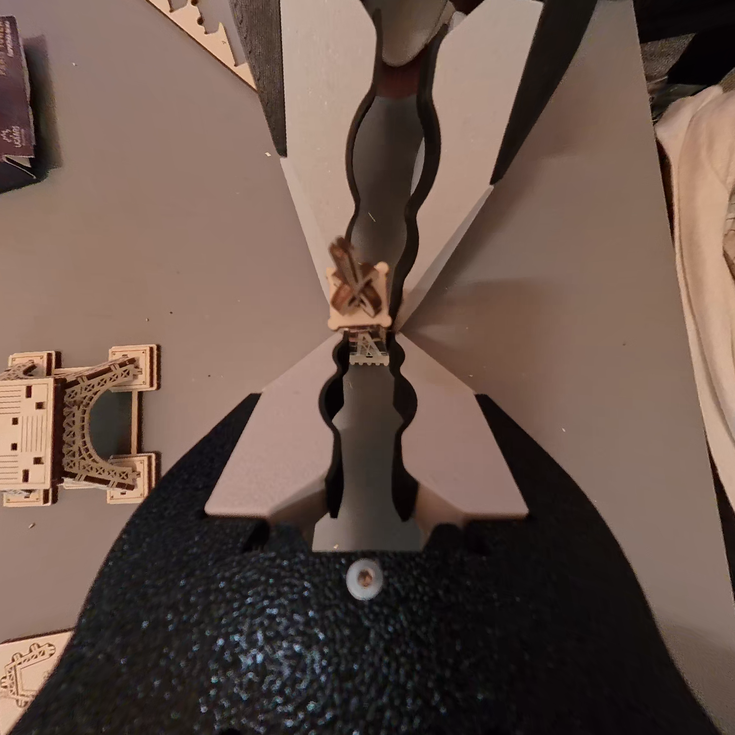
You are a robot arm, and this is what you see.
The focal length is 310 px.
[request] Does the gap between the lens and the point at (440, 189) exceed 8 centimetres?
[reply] yes
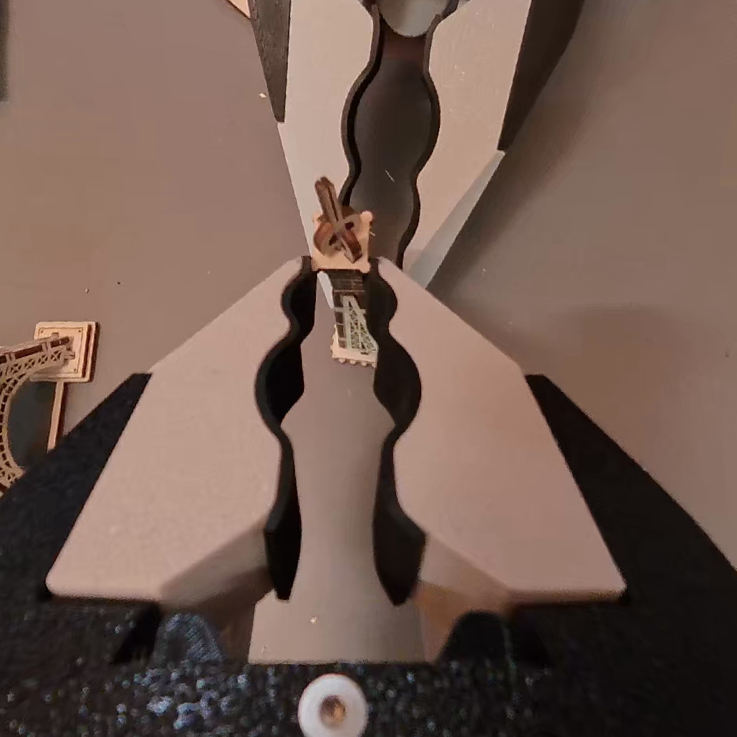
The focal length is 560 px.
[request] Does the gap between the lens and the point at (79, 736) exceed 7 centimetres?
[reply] no
